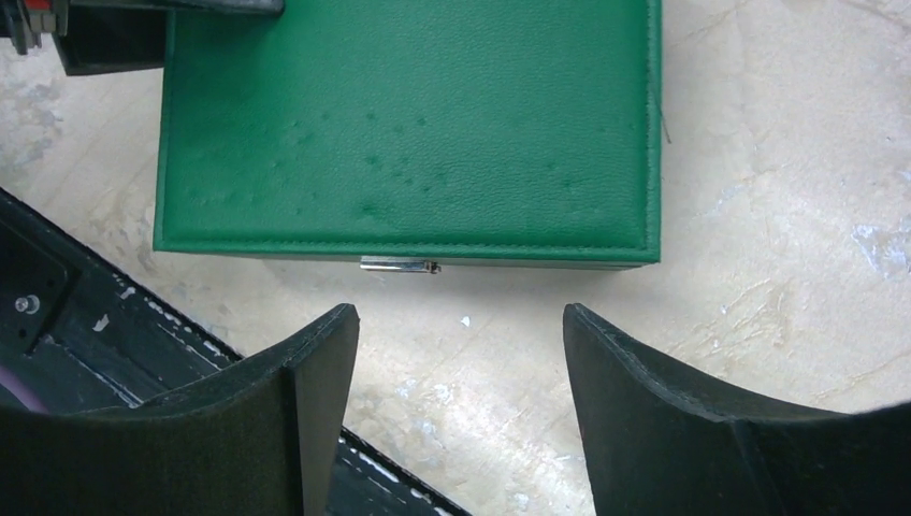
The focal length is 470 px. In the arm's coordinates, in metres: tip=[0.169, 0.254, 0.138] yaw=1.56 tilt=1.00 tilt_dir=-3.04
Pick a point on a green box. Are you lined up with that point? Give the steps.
Green box: at (431, 129)
Spot straight below the gripper: (499, 311)
Offset right in the picture ≈ -0.021 m
Offset up in the picture ≈ 0.079 m
Picture right, in the arm's axes = (cos(yaw), sin(yaw)) = (cos(1.56), sin(1.56)) = (0.011, 1.000)
Picture up, in the arm's axes = (-sin(yaw), cos(yaw)) = (-1.000, 0.011)
Move = offset right * picture right + offset up * picture up = -0.021 * (0.011, 1.000) + 0.079 * (-1.000, 0.011) = (-0.079, -0.020) m
Goal = tip + move = (0.169, 0.254) + (-0.079, -0.020) = (0.090, 0.234) m
Length of the move = sqrt((-0.079)^2 + (-0.020)^2) = 0.081 m
Lined up (within 0.02 m)? 0.081 >= 0.02, so no
